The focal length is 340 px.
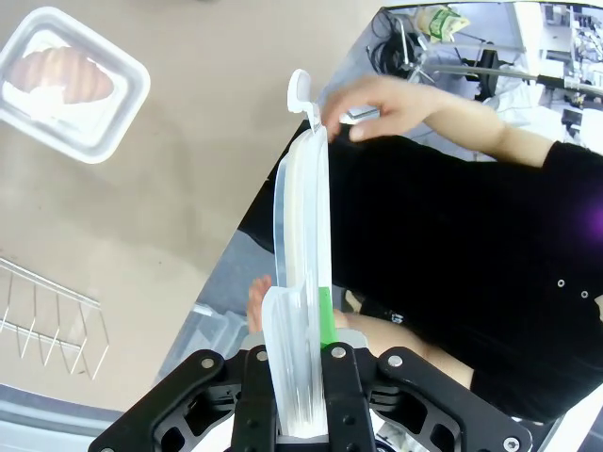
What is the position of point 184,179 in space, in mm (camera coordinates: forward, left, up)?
(489, 176, 80)

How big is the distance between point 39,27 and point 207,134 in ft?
0.988

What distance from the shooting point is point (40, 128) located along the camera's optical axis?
0.318 m

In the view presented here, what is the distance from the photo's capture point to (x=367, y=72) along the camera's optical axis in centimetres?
191.4

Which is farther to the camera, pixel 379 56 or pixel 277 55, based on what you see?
pixel 379 56

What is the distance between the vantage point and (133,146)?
0.420m

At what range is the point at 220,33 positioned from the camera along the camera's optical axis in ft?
1.448

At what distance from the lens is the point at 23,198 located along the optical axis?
13.14 inches

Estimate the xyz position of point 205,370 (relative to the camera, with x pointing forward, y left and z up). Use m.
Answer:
(0.096, 0.029, -0.042)

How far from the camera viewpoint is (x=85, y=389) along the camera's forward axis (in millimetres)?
461

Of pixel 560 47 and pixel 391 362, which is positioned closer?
pixel 391 362

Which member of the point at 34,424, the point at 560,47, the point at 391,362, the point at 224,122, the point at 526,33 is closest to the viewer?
the point at 391,362

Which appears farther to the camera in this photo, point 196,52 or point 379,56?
point 379,56

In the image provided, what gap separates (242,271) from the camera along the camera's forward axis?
1.794m

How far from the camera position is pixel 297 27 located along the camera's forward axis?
20.55 inches

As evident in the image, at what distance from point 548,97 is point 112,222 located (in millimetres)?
3379

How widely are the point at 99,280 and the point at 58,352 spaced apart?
0.476 ft

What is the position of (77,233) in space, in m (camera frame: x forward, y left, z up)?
(0.401, 0.307, 0.000)

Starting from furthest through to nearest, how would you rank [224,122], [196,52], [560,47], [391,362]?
1. [560,47]
2. [224,122]
3. [196,52]
4. [391,362]

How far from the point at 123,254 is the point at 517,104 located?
118.13 inches

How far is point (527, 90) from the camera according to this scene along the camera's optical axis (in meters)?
2.197

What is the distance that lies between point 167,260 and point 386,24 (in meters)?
2.090

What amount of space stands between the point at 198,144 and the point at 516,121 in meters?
2.819
